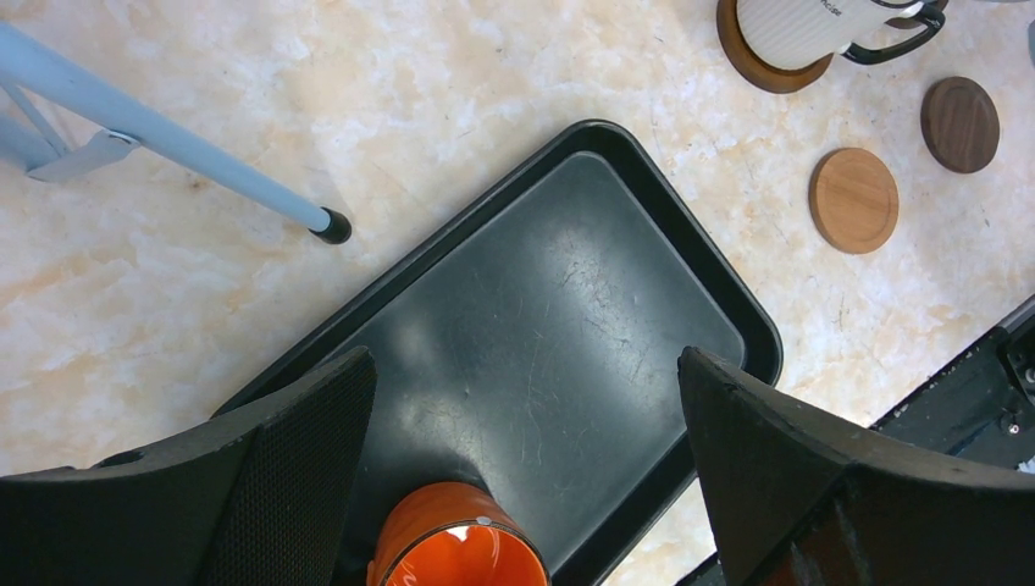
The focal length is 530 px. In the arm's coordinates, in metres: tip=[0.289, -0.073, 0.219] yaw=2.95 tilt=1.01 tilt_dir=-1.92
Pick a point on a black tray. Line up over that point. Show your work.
Black tray: pixel (526, 324)
Going straight down, the gripper lands at: (451, 358)
Offset right in the picture ≈ 0.051 m
Offset up in the picture ≈ 0.023 m
Picture right, in the arm's axes = (cos(yaw), sin(yaw)) = (cos(2.95), sin(2.95)) = (-0.982, 0.190)
Picture up, in the arm's axes = (-sin(yaw), cos(yaw)) = (-0.190, -0.982)
Move = offset right × picture right + offset up × picture up = 0.051 × (-0.982, 0.190) + 0.023 × (-0.190, -0.982) = (-0.054, -0.013) m
Goal = tip + move = (0.289, -0.073) + (-0.054, -0.013) = (0.235, -0.086) m
Length of the move = √((-0.054)² + (-0.013)²) = 0.056 m
Lined up already (within 0.02 m)? 0.056 ≥ 0.02, so no
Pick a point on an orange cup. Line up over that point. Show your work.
Orange cup: pixel (436, 518)
Going straight down, the gripper lands at: (451, 358)
Offset right in the picture ≈ -0.014 m
Offset up in the picture ≈ -0.080 m
Picture right, in the arm's axes = (cos(yaw), sin(yaw)) = (cos(2.95), sin(2.95)) = (-0.982, 0.190)
Picture up, in the arm's axes = (-sin(yaw), cos(yaw)) = (-0.190, -0.982)
Move = offset right × picture right + offset up × picture up = -0.014 × (-0.982, 0.190) + (-0.080) × (-0.190, -0.982) = (0.029, 0.076) m
Goal = tip + move = (0.289, -0.073) + (0.029, 0.076) = (0.318, 0.003) m
Length of the move = √(0.029² + 0.076²) = 0.081 m
Lined up already (within 0.02 m)? 0.081 ≥ 0.02, so no
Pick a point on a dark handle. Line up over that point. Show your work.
Dark handle: pixel (903, 48)
Going straight down, the gripper lands at: (451, 358)
Offset right in the picture ≈ 0.314 m
Offset up in the picture ≈ 0.222 m
Picture right, in the arm's axes = (cos(yaw), sin(yaw)) = (cos(2.95), sin(2.95)) = (-0.982, 0.190)
Picture up, in the arm's axes = (-sin(yaw), cos(yaw)) = (-0.190, -0.982)
Move = offset right × picture right + offset up × picture up = 0.314 × (-0.982, 0.190) + 0.222 × (-0.190, -0.982) = (-0.351, -0.158) m
Goal = tip + move = (0.289, -0.073) + (-0.351, -0.158) = (-0.062, -0.231) m
Length of the move = √((-0.351)² + (-0.158)²) = 0.385 m
Lined up already (within 0.02 m)? 0.385 ≥ 0.02, so no
